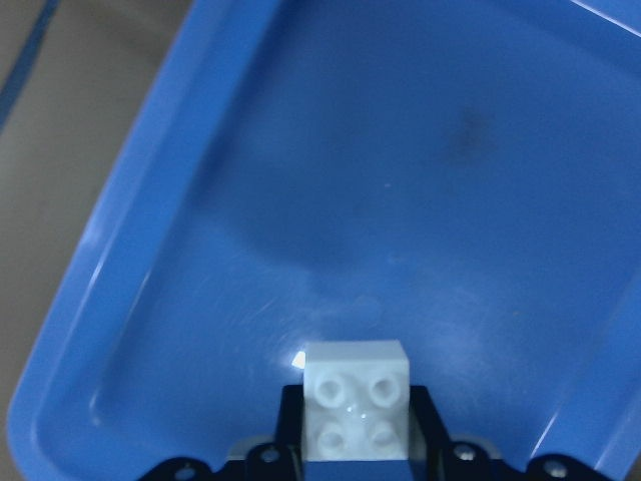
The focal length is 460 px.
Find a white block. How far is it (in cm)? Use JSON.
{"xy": [357, 381], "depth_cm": 14.7}
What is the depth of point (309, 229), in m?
0.213
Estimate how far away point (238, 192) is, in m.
0.211
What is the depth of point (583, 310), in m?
0.214
